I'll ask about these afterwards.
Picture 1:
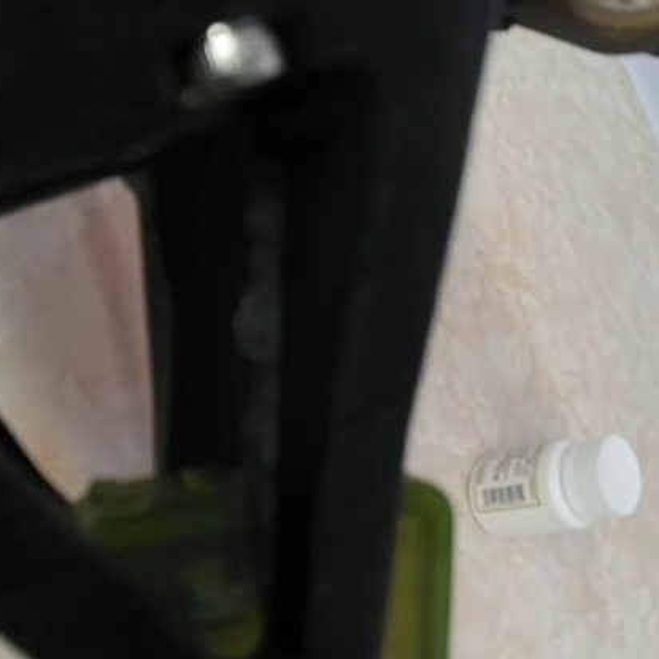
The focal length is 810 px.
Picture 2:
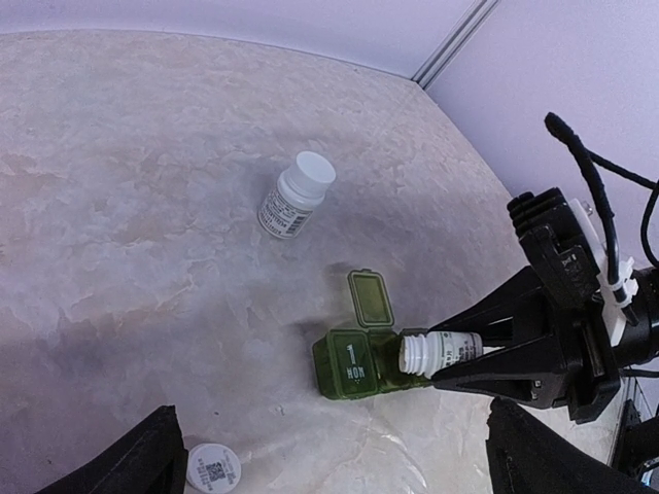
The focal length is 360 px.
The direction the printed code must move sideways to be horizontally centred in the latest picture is right.
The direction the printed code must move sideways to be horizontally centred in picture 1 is left.
